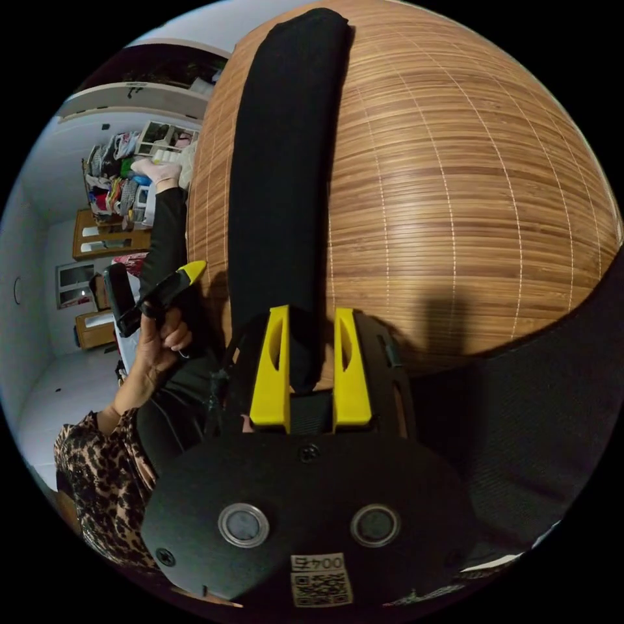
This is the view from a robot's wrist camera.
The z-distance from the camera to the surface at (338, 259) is 8 inches.
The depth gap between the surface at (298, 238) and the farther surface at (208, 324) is 8 inches.
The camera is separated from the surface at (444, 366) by 6 inches.
